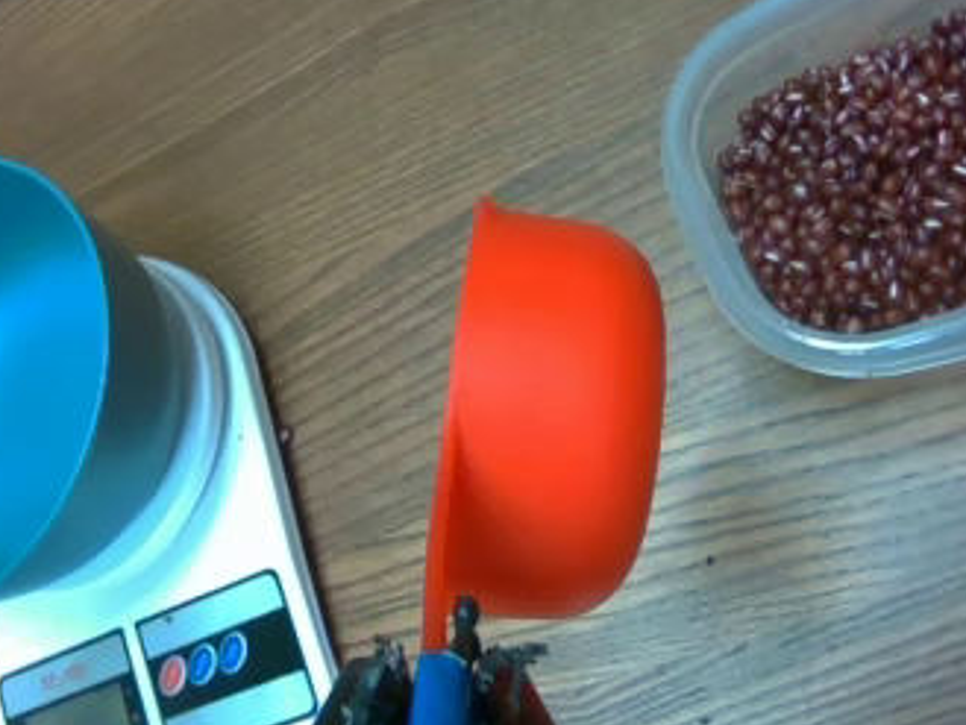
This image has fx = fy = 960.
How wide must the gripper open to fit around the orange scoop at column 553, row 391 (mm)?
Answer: Something like 27 millimetres.
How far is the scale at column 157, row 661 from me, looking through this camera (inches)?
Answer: About 14.5 inches.
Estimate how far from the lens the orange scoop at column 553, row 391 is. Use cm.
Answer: The orange scoop at column 553, row 391 sits about 11.7 centimetres away.
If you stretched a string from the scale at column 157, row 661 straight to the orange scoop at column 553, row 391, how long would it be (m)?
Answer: Close to 0.306 metres.
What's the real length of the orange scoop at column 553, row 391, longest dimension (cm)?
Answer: Best guess, 5.3 centimetres.
